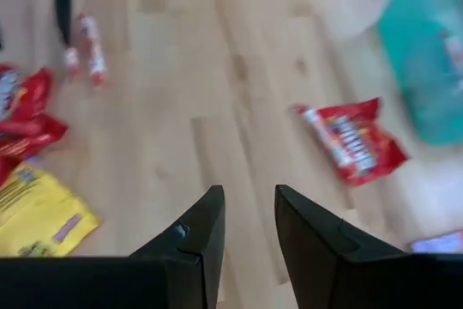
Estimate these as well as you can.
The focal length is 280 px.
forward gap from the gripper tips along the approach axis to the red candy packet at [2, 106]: 11.8cm
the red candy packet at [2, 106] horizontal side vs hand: left
